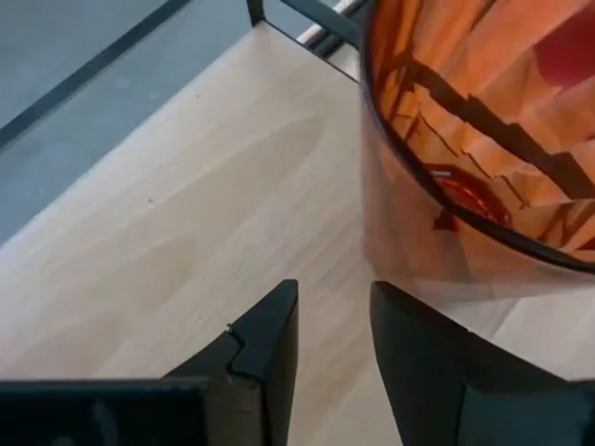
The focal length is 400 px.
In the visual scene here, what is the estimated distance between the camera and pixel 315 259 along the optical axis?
18.3 cm

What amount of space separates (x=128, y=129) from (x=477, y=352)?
1.518m

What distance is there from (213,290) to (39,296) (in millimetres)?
81

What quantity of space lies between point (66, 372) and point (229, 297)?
7.6 centimetres

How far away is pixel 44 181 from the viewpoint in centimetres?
134.3

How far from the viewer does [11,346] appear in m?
0.175

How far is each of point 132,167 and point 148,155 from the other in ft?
0.033

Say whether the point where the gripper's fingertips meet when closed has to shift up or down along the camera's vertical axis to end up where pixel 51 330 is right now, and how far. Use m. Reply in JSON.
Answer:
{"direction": "down", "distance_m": 0.027}

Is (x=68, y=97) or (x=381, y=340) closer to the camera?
(x=381, y=340)

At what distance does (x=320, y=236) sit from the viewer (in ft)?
0.614

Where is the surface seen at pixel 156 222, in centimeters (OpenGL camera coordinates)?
(-6.8, 0.0, -19.3)

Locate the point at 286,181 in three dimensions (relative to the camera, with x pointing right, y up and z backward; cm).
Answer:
(-0.5, 2.0, -19.7)

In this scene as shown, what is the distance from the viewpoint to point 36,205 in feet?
4.303

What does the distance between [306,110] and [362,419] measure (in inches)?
5.85

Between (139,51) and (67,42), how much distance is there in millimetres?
304

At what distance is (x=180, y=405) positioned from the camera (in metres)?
0.035

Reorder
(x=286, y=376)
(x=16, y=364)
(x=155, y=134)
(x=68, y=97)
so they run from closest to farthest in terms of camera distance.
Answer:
(x=286, y=376)
(x=16, y=364)
(x=155, y=134)
(x=68, y=97)

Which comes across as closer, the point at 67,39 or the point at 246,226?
the point at 246,226

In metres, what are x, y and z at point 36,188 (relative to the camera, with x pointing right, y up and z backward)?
(-0.872, 0.114, -1.334)

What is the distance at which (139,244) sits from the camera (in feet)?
0.620

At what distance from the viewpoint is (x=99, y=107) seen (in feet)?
4.759

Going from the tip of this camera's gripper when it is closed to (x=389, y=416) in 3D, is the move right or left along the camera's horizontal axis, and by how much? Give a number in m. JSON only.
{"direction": "right", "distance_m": 0.027}

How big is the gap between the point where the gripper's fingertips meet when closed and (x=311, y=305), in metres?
0.069

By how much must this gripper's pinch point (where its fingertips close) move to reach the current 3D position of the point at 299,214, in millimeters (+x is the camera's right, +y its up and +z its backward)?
(-9, 24, -82)

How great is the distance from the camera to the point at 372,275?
180 mm

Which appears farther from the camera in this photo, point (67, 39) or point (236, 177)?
point (67, 39)

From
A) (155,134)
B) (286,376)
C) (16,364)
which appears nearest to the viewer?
(286,376)
